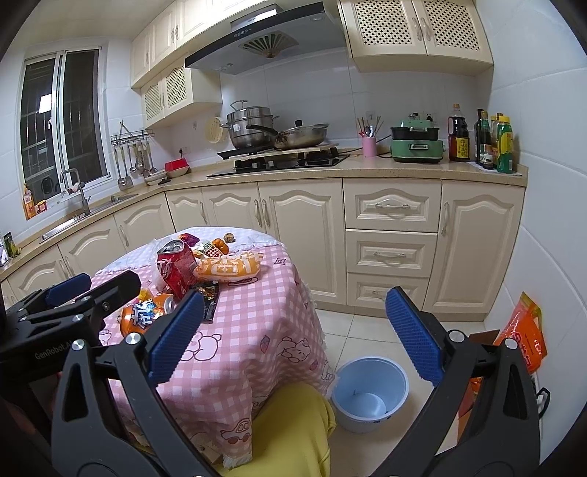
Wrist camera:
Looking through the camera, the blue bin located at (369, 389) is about 688 mm away.
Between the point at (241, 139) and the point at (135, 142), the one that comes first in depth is the point at (241, 139).
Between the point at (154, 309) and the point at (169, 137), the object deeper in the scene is the point at (169, 137).
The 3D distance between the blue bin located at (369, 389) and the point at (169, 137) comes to 2532 mm.
